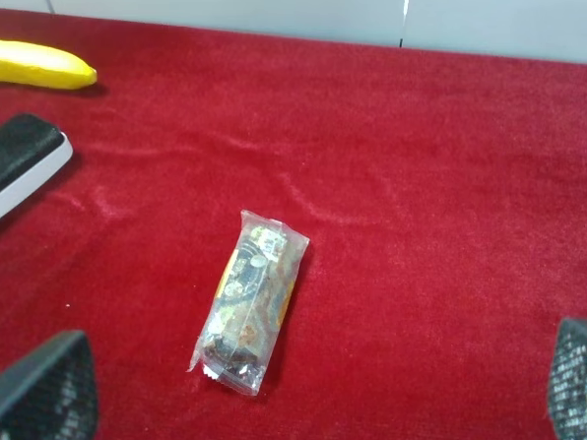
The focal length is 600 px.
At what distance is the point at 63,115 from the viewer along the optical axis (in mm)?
579

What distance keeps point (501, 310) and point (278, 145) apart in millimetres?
242

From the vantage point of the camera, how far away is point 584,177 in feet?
1.70

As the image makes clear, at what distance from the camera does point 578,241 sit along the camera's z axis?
0.47m

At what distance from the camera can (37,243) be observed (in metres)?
0.48

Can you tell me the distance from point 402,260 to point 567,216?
0.482 ft

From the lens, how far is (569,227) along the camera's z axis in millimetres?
483

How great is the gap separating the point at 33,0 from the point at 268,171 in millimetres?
385

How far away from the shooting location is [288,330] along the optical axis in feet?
1.39

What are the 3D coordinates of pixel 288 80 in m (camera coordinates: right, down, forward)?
(-0.006, -0.143, 0.614)

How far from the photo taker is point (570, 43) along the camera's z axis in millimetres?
632

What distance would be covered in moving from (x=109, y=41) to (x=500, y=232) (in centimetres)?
45.6

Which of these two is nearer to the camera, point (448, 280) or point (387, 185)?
point (448, 280)

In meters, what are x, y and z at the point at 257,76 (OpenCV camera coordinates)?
(-0.037, -0.148, 0.619)

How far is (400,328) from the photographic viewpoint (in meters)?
0.42

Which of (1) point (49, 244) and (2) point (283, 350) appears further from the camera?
(1) point (49, 244)

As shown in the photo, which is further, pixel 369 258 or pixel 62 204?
pixel 62 204

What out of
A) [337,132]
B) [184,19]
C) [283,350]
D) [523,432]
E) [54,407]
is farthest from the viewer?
[184,19]

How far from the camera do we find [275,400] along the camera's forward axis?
0.39 meters

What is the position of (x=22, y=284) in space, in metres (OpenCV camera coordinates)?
(-0.201, 0.048, 0.453)

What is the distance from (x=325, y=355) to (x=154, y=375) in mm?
115

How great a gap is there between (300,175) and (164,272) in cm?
14.6

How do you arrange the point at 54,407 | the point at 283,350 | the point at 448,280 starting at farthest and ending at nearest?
the point at 448,280 → the point at 283,350 → the point at 54,407
